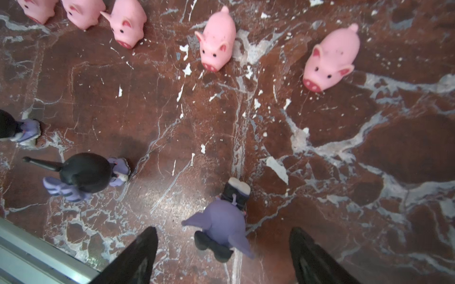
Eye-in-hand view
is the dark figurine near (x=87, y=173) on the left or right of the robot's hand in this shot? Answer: Left.
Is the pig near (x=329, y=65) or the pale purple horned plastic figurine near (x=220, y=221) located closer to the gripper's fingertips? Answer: The pale purple horned plastic figurine.
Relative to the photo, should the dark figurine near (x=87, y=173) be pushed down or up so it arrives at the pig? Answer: Up.
